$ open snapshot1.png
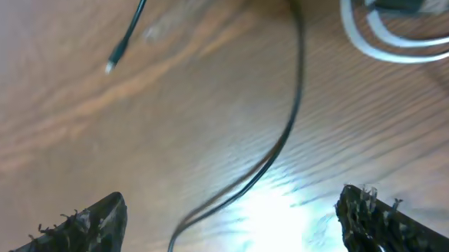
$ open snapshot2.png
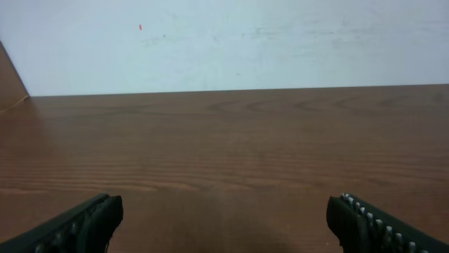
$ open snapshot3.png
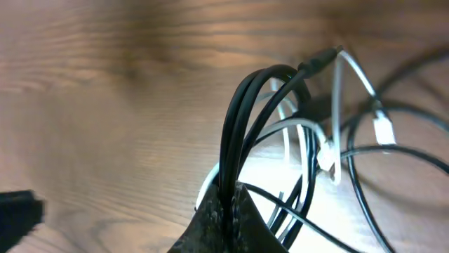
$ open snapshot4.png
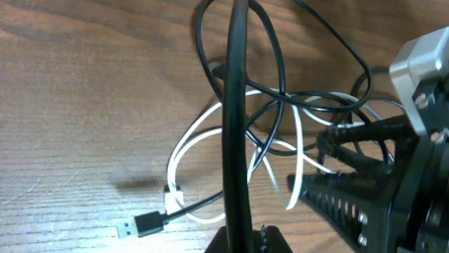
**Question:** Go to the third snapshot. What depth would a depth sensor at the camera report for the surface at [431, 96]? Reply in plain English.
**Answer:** The camera is 0.165 meters from the surface at [431, 96].

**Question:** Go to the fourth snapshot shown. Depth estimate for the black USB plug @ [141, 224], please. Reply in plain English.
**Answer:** It's about 0.251 meters away.

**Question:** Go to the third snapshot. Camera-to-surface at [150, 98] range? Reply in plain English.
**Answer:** 0.265 meters, roughly.

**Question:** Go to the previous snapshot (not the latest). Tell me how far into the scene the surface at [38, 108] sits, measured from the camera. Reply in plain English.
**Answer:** It's 0.352 meters away.

